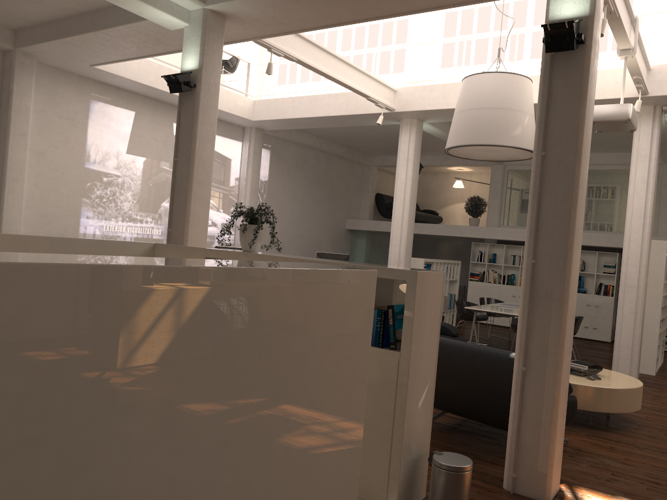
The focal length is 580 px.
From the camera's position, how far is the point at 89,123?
11.9m

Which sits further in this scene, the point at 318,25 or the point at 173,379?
the point at 318,25

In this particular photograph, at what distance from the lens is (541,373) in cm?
502

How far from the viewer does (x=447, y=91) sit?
11.7m

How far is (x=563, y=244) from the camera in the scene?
16.3 feet

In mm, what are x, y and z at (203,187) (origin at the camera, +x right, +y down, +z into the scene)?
(-1744, -844, 7754)

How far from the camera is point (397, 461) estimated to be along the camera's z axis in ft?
14.6

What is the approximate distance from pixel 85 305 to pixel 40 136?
34.0 feet

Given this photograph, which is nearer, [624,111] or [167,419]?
[167,419]

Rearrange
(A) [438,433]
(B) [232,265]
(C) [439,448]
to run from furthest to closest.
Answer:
(A) [438,433] > (C) [439,448] > (B) [232,265]

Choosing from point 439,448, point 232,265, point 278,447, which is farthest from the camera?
point 439,448

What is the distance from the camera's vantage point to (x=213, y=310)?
2640mm

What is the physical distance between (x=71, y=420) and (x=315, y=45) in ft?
28.9

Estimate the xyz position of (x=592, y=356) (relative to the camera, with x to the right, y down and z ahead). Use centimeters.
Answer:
(596, 245, 1330)

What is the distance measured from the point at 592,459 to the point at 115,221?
10.2 metres

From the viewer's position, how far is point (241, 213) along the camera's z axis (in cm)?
584

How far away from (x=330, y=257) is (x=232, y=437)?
40.4 feet

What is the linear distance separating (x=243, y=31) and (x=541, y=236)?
5.41 meters

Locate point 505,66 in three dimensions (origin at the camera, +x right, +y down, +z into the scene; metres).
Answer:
(3.61, -3.86, 12.12)

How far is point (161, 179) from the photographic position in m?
13.5

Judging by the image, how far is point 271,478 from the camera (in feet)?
10.2

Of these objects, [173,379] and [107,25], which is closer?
[173,379]

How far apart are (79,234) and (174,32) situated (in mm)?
5235
